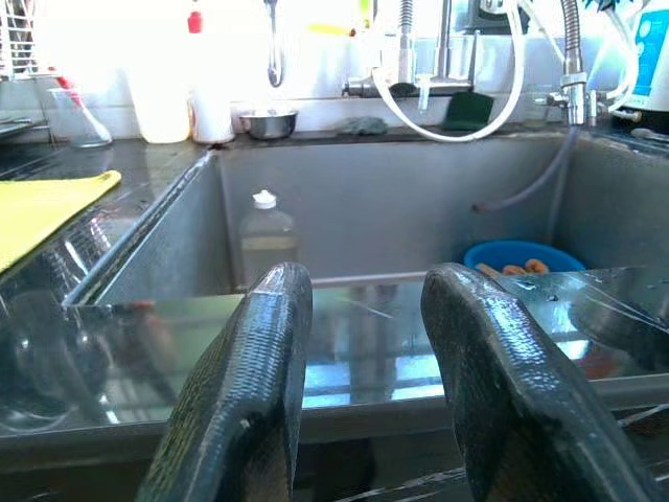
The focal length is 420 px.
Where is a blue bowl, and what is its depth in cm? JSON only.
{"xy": [496, 253], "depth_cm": 65.2}
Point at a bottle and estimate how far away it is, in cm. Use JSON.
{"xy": [268, 235], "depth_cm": 57.3}
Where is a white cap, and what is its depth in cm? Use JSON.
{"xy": [263, 199], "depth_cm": 55.4}
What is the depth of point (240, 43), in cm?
58.2
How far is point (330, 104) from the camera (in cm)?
62.3
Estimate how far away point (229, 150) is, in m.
0.57
